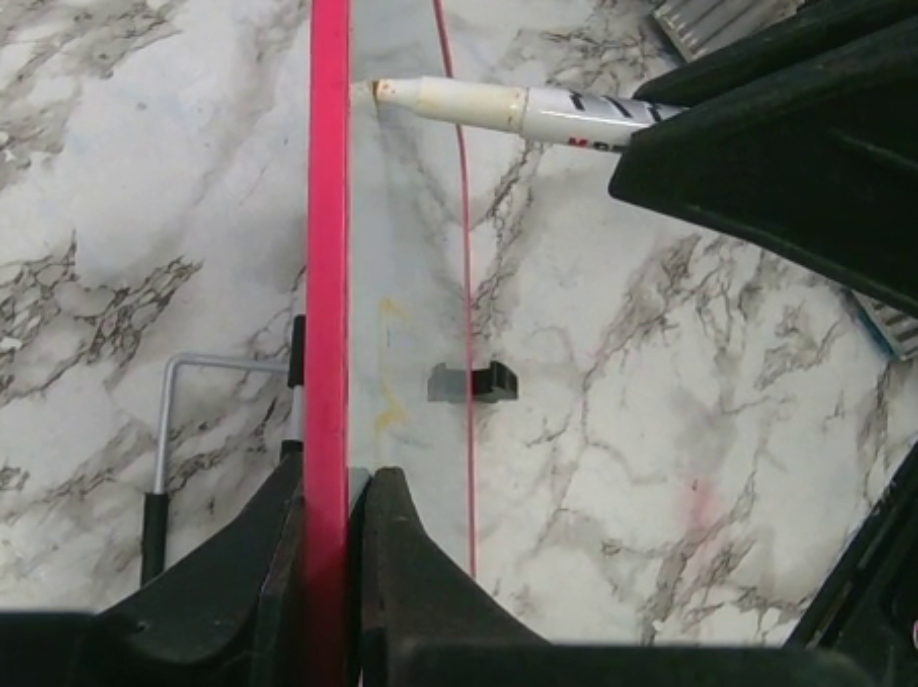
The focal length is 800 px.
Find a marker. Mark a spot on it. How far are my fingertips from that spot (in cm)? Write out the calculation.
Where the fingertips would meet: at (333, 489), depth ≈ 14.9 cm
Marker: at (562, 116), depth ≈ 14.8 cm
Forward = object depth − fingertip depth = 14.8 − 14.9 = -0.1 cm
Right of the fingertips ≈ 4.3 cm
Down from the fingertips ≈ -7.0 cm
Straight-line distance = √(forward² + right² + down²) = √((-0.1)² + 4.3² + (-7.0)²) = 8.2 cm
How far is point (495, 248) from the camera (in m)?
0.436
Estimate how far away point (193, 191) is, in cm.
38.1
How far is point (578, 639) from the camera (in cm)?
41.4
